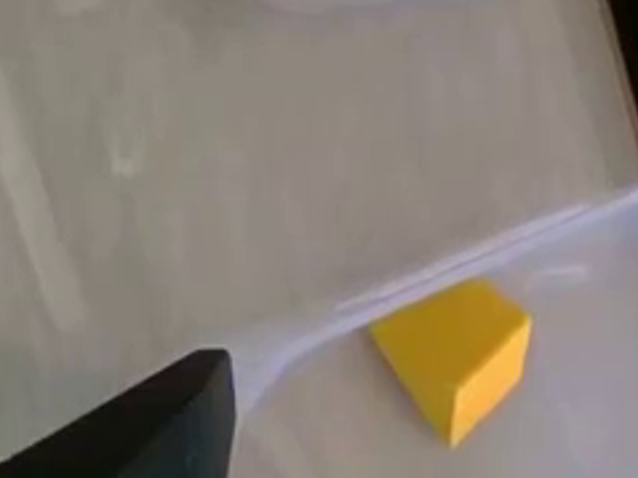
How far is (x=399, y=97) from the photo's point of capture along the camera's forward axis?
0.24m

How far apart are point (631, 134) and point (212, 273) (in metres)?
0.15

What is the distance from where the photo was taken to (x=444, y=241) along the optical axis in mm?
239

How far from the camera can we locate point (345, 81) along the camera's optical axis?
23.0cm

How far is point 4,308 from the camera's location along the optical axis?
0.19 meters

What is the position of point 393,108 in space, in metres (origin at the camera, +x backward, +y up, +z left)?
(-0.237, 0.036, -0.021)

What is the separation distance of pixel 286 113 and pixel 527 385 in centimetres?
10.4

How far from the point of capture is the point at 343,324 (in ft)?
0.71

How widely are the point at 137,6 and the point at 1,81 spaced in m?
0.04

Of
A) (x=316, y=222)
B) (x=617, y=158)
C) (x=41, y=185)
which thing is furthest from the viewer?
(x=617, y=158)

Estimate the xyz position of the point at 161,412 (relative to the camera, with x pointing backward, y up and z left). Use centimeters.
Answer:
(-8.6, -1.7, 1.5)

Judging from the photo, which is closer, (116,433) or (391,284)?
(116,433)

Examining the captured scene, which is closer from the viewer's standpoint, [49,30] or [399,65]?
[49,30]

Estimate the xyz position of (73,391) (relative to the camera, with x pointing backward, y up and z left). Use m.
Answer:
(-0.191, -0.033, 0.053)

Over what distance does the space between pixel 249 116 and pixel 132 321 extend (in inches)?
2.28

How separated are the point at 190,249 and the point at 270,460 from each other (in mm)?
54

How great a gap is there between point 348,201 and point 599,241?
90 mm

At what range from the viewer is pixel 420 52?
0.24 meters

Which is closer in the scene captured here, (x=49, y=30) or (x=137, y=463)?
(x=137, y=463)

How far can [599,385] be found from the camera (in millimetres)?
260

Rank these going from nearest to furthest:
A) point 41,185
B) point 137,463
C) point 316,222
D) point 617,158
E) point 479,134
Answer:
point 137,463 → point 41,185 → point 316,222 → point 479,134 → point 617,158

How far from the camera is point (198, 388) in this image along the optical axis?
9.3cm

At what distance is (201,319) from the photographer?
20.5cm
